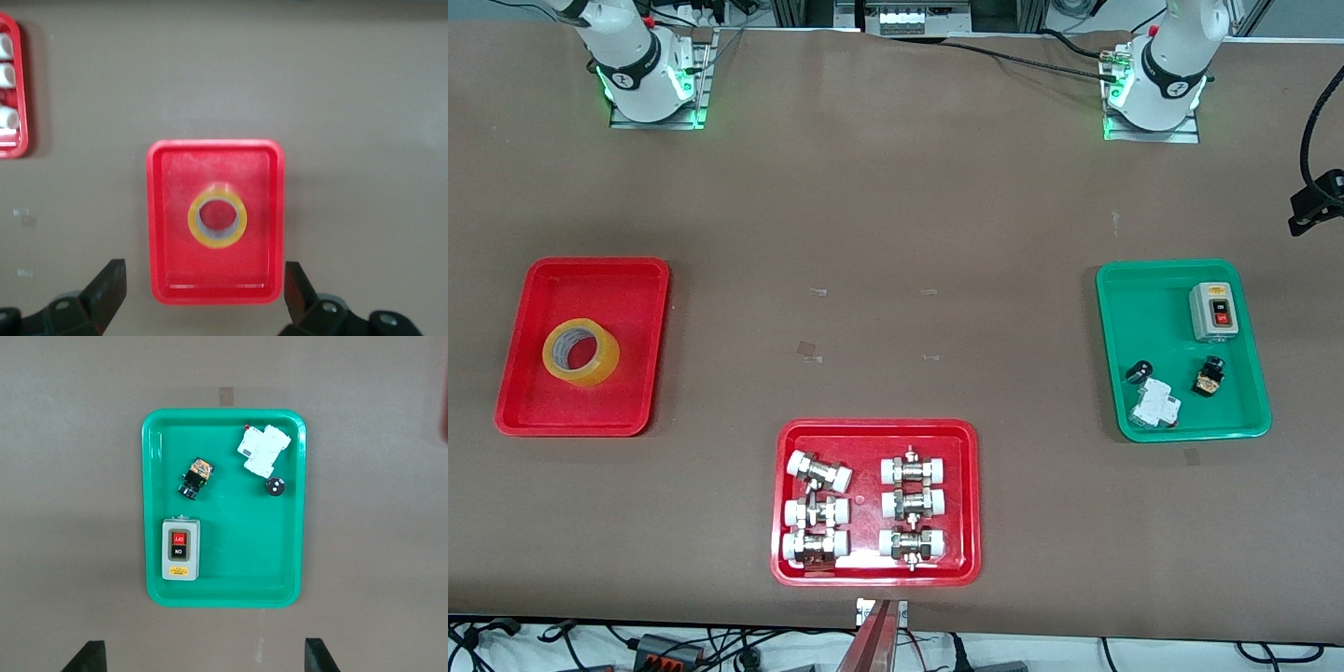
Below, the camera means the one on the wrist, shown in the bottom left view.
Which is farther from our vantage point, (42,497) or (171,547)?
(42,497)

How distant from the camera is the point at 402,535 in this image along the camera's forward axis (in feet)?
1.899

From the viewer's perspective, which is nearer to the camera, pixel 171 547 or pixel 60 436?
pixel 171 547

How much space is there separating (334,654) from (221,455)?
0.419 meters

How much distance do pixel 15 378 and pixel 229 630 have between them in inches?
22.29

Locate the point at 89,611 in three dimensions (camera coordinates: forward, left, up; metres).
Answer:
(0.610, 0.246, -0.198)

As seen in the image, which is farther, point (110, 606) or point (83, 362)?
point (110, 606)

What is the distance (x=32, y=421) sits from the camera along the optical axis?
572 mm

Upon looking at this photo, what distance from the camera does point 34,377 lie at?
0.564 meters

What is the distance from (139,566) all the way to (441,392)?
23.16 inches

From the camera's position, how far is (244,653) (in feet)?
2.006

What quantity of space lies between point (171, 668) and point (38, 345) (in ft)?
1.990

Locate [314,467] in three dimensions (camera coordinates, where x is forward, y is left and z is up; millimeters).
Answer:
(569, -153, 61)

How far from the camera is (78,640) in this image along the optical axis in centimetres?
61.8

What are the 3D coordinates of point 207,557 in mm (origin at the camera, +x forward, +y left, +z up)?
(591, 28, -94)

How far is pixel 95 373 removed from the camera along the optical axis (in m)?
0.560

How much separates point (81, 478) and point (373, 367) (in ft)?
1.702

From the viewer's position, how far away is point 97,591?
605mm

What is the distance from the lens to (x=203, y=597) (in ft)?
1.894

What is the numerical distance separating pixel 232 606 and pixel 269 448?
0.273 m

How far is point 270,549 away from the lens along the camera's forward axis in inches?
23.09
